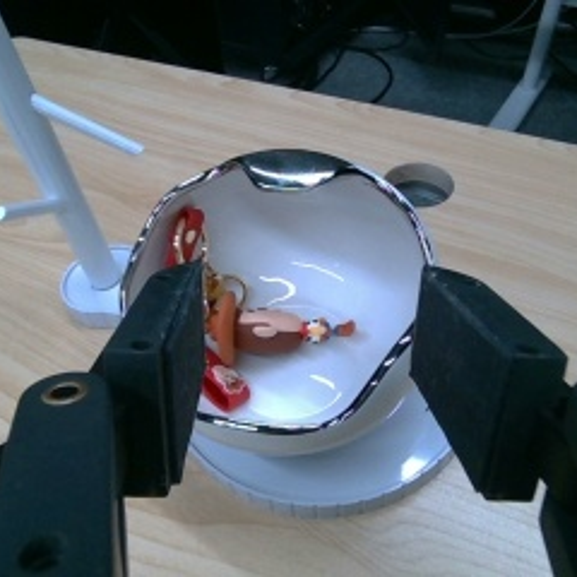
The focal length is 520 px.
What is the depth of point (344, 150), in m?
0.409
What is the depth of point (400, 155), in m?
0.396
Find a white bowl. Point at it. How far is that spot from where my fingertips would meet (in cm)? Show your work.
Where the fingertips would meet: pixel (309, 328), depth: about 11.2 cm
White bowl: pixel (313, 227), depth: about 26.9 cm
Ahead = object depth - fingertip depth = 26.9 - 11.2 = 15.7 cm
Right of the fingertips: about 1.5 cm
Down from the fingertips: about -4.1 cm
Distance = sqrt(ahead^2 + right^2 + down^2) = sqrt(15.7^2 + 1.5^2 + (-4.1)^2) = 16.3 cm
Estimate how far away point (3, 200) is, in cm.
42.2
